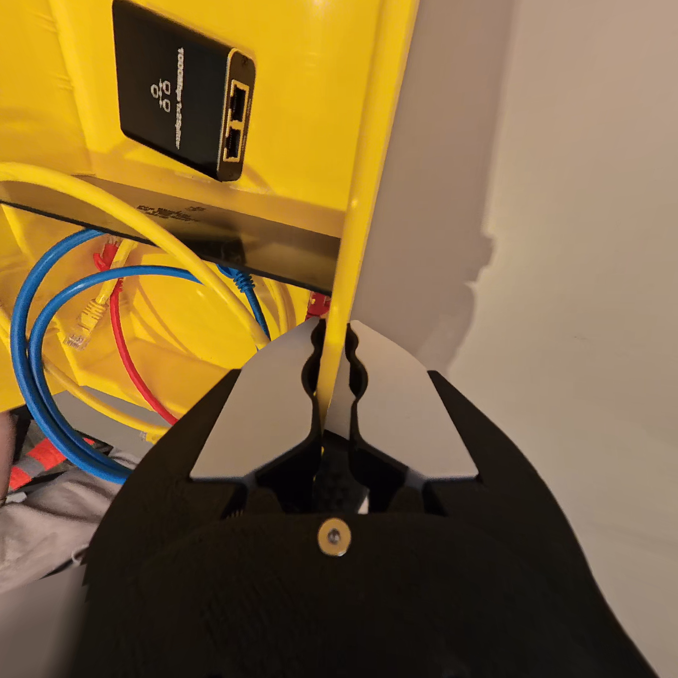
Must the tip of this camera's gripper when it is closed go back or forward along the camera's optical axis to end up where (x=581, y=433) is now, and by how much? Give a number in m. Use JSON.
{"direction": "forward", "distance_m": 0.037}

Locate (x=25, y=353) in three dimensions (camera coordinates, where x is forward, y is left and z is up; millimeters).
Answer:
(166, 183, -8)

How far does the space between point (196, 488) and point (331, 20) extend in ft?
0.585

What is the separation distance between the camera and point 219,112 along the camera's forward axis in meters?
0.128

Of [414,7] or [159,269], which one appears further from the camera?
[159,269]

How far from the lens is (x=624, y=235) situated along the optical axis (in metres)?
0.128

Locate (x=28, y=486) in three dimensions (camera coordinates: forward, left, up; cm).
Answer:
(45.3, 49.5, -23.5)

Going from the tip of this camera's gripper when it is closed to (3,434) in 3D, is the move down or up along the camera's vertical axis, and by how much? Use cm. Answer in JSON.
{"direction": "down", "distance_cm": 13.6}

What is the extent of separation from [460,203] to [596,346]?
0.354 ft

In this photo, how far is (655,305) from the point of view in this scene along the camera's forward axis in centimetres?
13.8

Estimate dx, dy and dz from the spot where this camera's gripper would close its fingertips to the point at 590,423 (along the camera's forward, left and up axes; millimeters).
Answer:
(32, -159, -60)

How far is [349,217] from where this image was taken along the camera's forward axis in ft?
0.269

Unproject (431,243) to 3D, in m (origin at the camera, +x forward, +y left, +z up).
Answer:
(0.153, -0.050, 0.051)

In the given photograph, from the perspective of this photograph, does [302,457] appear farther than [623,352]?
No

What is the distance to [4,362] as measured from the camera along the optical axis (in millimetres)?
174

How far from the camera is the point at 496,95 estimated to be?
0.387 ft

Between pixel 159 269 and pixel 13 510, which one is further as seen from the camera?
pixel 13 510

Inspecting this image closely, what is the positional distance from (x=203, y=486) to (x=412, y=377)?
2.56 inches

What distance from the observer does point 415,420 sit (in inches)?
3.05

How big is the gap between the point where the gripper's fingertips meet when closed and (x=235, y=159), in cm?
10.1

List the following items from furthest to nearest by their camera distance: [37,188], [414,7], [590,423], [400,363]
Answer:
1. [590,423]
2. [37,188]
3. [400,363]
4. [414,7]

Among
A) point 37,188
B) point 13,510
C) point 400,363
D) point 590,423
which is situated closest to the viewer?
point 400,363

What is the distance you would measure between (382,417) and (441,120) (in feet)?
0.435

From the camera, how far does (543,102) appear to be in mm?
115

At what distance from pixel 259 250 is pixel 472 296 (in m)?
0.117

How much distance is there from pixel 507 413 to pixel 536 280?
0.301 feet

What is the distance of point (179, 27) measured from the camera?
4.65 inches
